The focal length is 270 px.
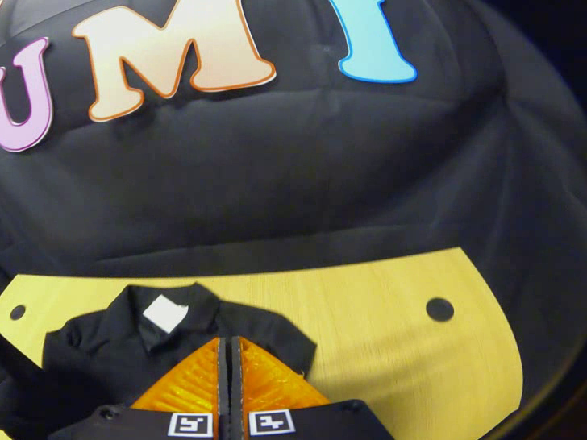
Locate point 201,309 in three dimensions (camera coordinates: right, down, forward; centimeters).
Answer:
(-12.8, 14.7, 34.8)

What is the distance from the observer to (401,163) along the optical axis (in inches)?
21.52

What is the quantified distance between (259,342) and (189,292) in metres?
0.154

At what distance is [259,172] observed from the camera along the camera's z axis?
49.8 centimetres

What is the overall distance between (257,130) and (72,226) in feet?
1.627

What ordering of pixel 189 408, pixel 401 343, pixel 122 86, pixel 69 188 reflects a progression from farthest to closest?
pixel 69 188 > pixel 122 86 > pixel 401 343 > pixel 189 408

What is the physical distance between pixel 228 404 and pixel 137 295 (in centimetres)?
39.4

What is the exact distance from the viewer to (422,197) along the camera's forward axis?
611mm

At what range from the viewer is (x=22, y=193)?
0.395 metres

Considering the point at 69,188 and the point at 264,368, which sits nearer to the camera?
the point at 264,368

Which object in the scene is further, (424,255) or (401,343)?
(424,255)

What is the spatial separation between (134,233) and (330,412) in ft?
1.902

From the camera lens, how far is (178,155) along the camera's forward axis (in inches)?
17.66

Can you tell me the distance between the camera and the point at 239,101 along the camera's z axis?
1.383 ft

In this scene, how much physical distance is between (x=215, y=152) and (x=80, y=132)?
285 mm

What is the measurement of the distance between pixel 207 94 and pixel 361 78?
0.286 meters

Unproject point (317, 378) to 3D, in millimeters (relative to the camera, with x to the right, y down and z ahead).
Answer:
(43, 213, 271)

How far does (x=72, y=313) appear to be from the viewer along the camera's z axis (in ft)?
1.075

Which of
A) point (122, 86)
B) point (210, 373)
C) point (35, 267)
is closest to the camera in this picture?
point (210, 373)

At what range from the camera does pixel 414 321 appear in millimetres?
346

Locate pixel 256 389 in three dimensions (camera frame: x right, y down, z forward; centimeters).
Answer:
(-0.9, 7.3, 8.3)

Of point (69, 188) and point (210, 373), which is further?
point (69, 188)

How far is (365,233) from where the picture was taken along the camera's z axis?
2.091ft
